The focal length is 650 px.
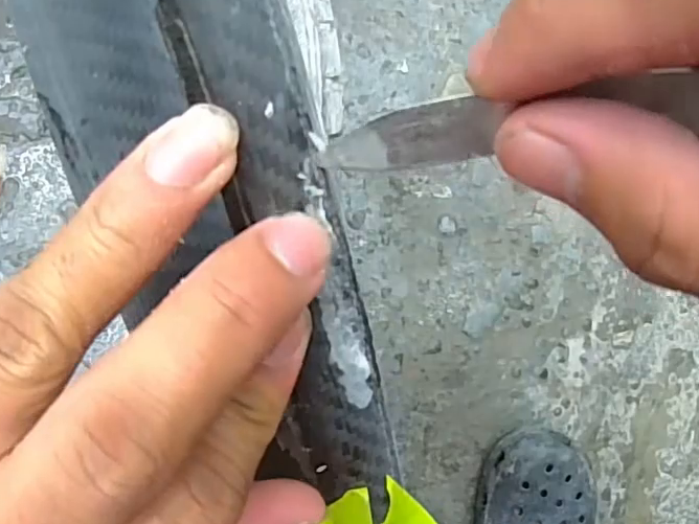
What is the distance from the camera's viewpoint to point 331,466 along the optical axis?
15.0cm

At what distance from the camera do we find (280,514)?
139 mm

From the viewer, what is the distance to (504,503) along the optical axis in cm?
48.0

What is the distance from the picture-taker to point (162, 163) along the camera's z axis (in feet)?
0.334

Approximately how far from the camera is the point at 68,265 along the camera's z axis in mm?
97
